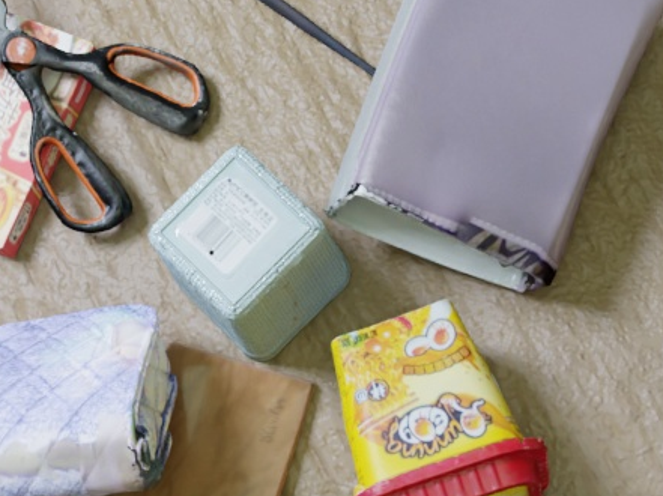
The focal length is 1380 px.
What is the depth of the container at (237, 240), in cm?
84.3
